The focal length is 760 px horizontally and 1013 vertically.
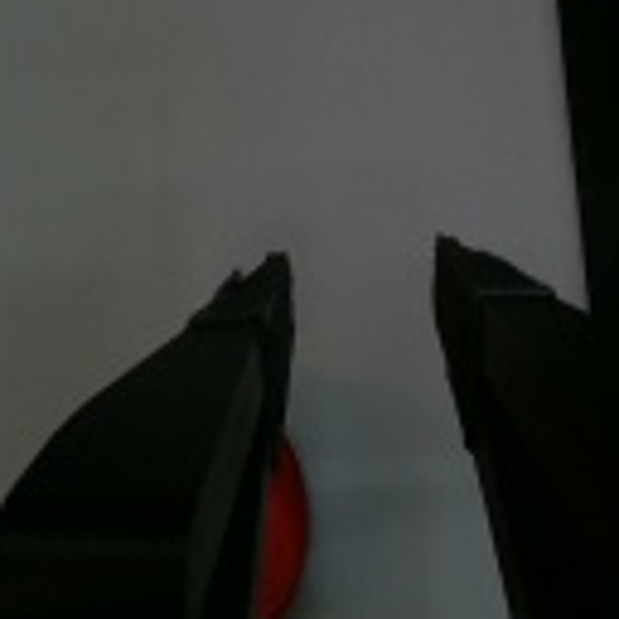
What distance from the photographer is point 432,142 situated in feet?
0.740

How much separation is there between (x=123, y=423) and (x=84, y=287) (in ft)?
0.471

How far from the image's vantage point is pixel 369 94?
0.747 feet

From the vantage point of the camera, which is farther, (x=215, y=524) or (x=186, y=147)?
(x=186, y=147)

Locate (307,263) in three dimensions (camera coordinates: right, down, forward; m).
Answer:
(-0.001, -0.010, 0.223)

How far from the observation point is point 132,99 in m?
0.229

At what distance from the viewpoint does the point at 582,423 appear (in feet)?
0.275

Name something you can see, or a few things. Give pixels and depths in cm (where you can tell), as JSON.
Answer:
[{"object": "red dough disc", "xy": [278, 544]}, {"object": "white board", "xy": [142, 12], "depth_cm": 23.1}]

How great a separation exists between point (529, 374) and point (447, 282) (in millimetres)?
38

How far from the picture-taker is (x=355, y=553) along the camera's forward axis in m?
0.214

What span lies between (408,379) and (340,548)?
0.130 feet

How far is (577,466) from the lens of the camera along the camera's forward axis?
8.6 cm

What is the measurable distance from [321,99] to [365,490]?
8.7 cm

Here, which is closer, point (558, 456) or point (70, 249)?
point (558, 456)

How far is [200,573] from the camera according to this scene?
0.077m

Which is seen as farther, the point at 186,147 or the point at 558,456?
the point at 186,147

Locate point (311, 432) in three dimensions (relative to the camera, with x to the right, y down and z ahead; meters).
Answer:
(0.001, 0.026, 0.218)

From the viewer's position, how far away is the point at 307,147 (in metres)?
0.226
